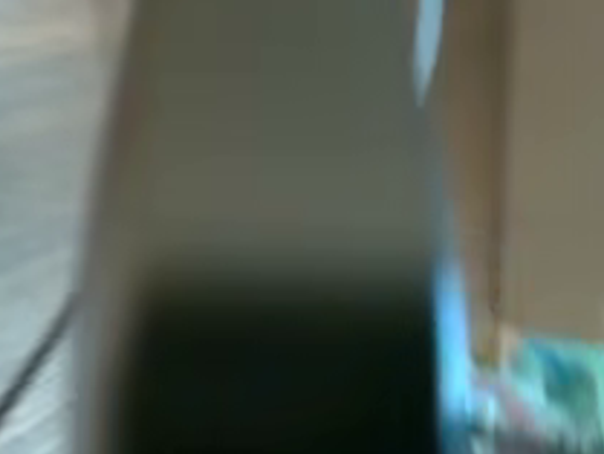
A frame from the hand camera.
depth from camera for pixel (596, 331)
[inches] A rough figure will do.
38
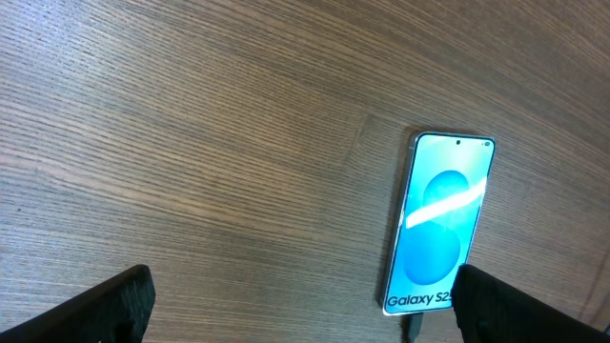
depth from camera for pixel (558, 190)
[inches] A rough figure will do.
11
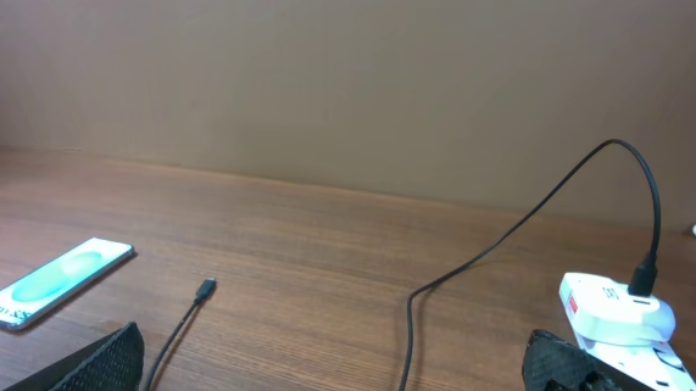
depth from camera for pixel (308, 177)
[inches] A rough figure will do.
27
